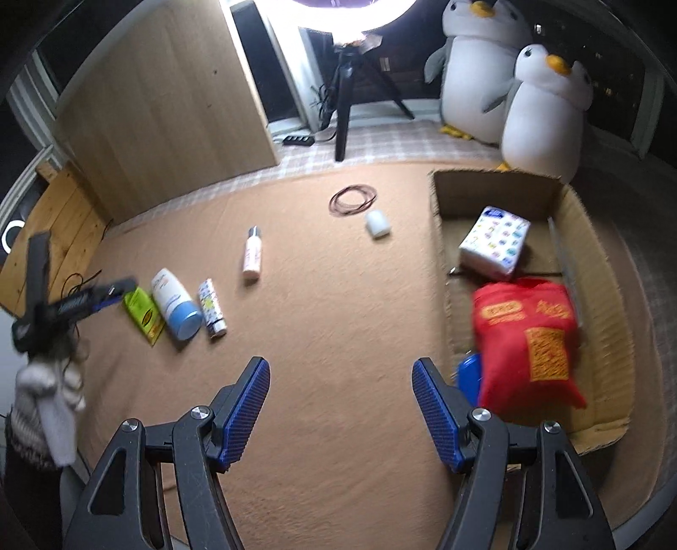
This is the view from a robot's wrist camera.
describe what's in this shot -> Two dark gripper jaws with blue pads face a brown work surface with some small bottles and tubes, an open box holding a red bag, and two plush penguins under a bright lamp behind.
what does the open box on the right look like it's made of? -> It looks like brown corrugated cardboard.
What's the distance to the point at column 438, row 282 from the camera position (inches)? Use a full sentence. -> From where the picture was taken, the point at column 438, row 282 is about 9.5 inches away.
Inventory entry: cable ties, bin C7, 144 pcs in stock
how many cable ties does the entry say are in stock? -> 144 pcs
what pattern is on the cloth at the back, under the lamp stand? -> It has a pale plaid or checked pattern.
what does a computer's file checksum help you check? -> It helps you check whether a file has been changed or corrupted.
